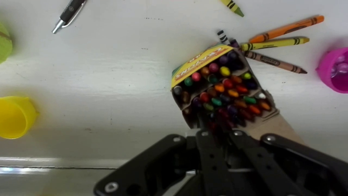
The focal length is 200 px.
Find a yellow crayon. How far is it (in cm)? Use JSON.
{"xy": [276, 44], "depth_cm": 25.8}
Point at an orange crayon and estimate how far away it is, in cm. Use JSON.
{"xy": [288, 28], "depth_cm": 25.3}
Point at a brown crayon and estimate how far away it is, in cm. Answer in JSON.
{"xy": [276, 62], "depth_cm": 26.7}
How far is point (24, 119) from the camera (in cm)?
29.6
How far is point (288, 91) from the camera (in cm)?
28.8
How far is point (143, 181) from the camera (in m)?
0.089
